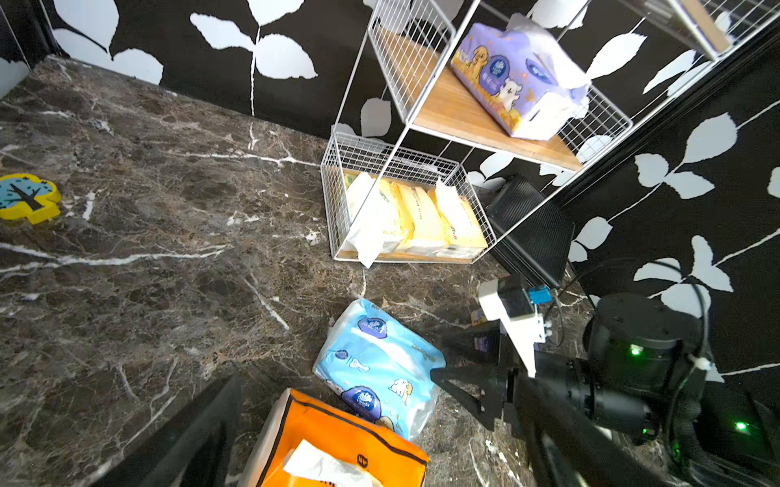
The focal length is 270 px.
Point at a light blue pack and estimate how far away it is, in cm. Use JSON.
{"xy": [375, 362], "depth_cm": 31.1}
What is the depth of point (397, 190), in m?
0.490
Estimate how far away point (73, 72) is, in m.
0.407
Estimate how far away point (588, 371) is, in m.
0.268
